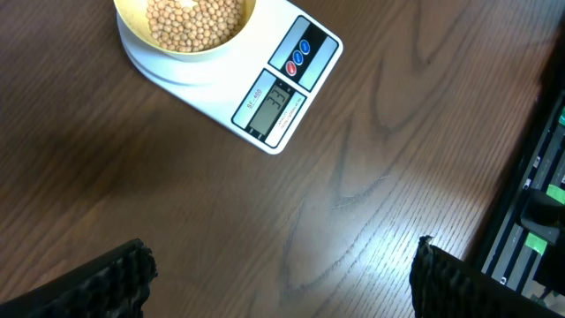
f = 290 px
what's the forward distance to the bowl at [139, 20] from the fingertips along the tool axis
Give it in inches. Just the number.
8.4
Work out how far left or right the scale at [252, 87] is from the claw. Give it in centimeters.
left by 3.4
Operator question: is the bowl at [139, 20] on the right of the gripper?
No.
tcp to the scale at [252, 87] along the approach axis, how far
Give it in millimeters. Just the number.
230
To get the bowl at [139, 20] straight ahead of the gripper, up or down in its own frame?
up
